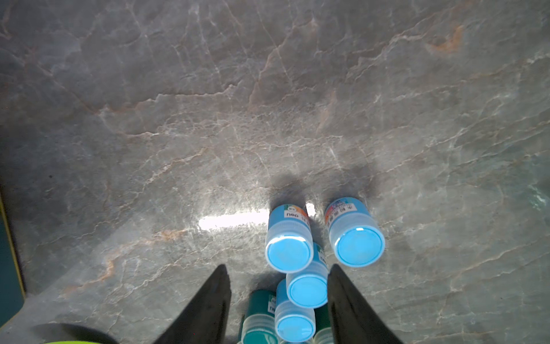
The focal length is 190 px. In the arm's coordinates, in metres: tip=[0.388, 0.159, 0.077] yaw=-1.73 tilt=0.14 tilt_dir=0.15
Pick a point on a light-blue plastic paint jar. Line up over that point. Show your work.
Light-blue plastic paint jar: at (356, 237)
Going straight down, the gripper lands at: (279, 227)
Gap right in the image ≈ 0.050 m
Gap up in the image ≈ -0.002 m
Image right, in the arm's axes = (cos(yaw), sin(yaw)) = (cos(-1.73), sin(-1.73)) = (-0.159, -0.987)
Image up, in the arm's axes = (-sin(yaw), cos(yaw)) = (0.987, -0.159)
Move = gap right × image right + gap up × image up = 0.050 × (-0.159, -0.987) + (-0.002) × (0.987, -0.159) = (-0.010, -0.049) m
Goal = tip + move = (0.388, 0.159) + (-0.010, -0.049) = (0.378, 0.110) m
Distance to move = √((-0.010)² + (-0.049)²) = 0.050 m
Lined up already (within 0.02 m)? 0.050 ≥ 0.02, so no
